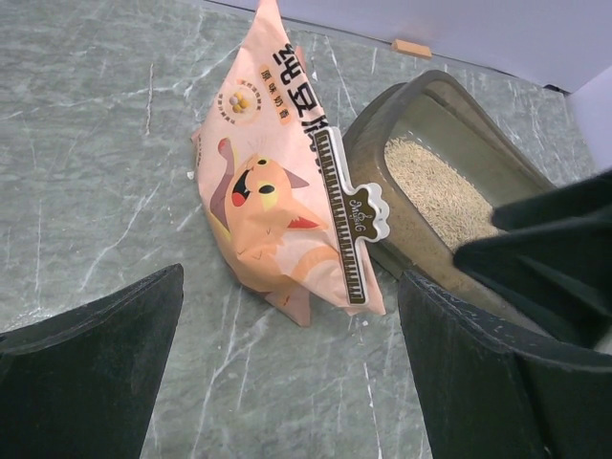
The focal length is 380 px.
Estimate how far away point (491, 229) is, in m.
0.550
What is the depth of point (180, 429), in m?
0.323
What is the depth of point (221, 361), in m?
0.356
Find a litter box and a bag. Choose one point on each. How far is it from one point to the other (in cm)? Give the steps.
Litter box: at (430, 110), depth ≈ 52.8 cm
Bag: at (269, 153), depth ≈ 31.7 cm
Gap across the image ≈ 23.4 cm
Depth gap = 52.8 - 31.7 = 21.1 cm
Distance = √(gap across the image² + depth gap²) = √(23.4² + 21.1²) = 31.5 cm
